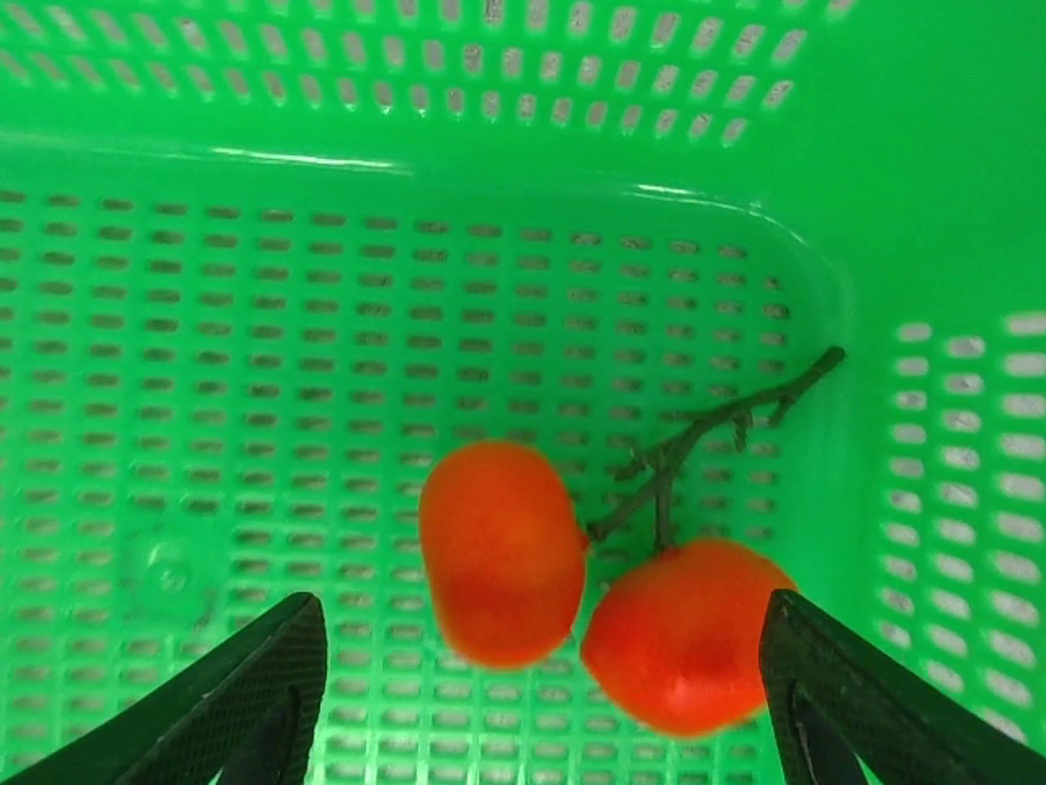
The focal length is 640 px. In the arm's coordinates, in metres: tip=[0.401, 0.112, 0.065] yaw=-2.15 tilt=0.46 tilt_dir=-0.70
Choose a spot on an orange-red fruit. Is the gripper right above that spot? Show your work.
Orange-red fruit: at (502, 540)
Going straight down, the gripper lands at: (536, 592)
Offset right in the picture ≈ -0.006 m
Offset up in the picture ≈ 0.009 m
Picture right, in the arm's axes = (cos(yaw), sin(yaw)) = (cos(-2.15), sin(-2.15)) = (-0.547, -0.837)
Picture up, in the arm's axes = (-sin(yaw), cos(yaw)) = (0.837, -0.547)
Move = offset right × picture right + offset up × picture up = -0.006 × (-0.547, -0.837) + 0.009 × (0.837, -0.547) = (0.011, 0.000) m
New position = tip + move = (0.401, 0.112) + (0.011, 0.000) = (0.412, 0.112) m
Length of the move = √(0.011² + 0.000²) = 0.011 m
Lined up (within 0.02 m)? 0.011 < 0.02, so yes
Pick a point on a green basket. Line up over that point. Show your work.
Green basket: at (324, 241)
Going straight down, the gripper lands at: (536, 592)
Offset right in the picture ≈ -0.046 m
Offset up in the picture ≈ 0.069 m
Picture right, in the arm's axes = (cos(yaw), sin(yaw)) = (cos(-2.15), sin(-2.15)) = (-0.547, -0.837)
Picture up, in the arm's axes = (-sin(yaw), cos(yaw)) = (0.837, -0.547)
Move = offset right × picture right + offset up × picture up = -0.046 × (-0.547, -0.837) + 0.069 × (0.837, -0.547) = (0.083, 0.001) m
New position = tip + move = (0.401, 0.112) + (0.083, 0.001) = (0.484, 0.113) m
Length of the move = √(0.083² + 0.001²) = 0.083 m
Lined up before moving (within 0.02 m)? 0.083 ≥ 0.02, so no
